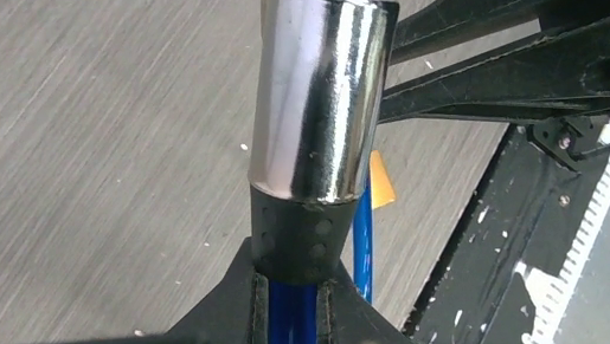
> Does point (122, 109) or point (300, 276) sit farther from the camera?
point (122, 109)
> What's the depth of point (186, 85) in this frame? Roughly is fine. Say it as you would aloud.
forty centimetres
> What's the distance from my viewpoint to point (580, 286)? Roughly is fine. Say it as you would aloud.
forty-eight centimetres
> Say which is nearer to the lens: point (34, 73) or point (393, 141).
point (34, 73)
> What's the distance to point (475, 261) from the camera position? Roughly is fine. Say it as you would aloud.
forty-five centimetres
